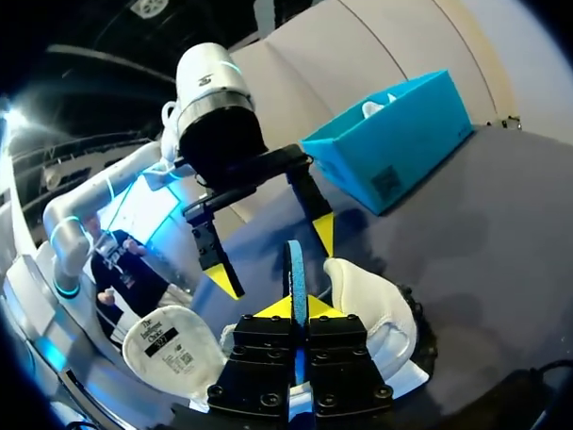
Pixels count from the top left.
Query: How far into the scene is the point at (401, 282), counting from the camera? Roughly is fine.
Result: The camera is 18 centimetres from the point at (401, 282).
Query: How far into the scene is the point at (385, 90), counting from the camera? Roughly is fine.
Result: The camera is 43 centimetres from the point at (385, 90).
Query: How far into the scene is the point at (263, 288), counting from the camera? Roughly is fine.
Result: The camera is 38 centimetres from the point at (263, 288).
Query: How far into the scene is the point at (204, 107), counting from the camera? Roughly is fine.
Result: The camera is 12 centimetres from the point at (204, 107).
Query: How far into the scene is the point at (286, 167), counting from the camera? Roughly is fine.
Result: The camera is 18 centimetres from the point at (286, 167).
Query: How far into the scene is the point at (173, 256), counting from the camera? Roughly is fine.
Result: The camera is 203 centimetres from the point at (173, 256).
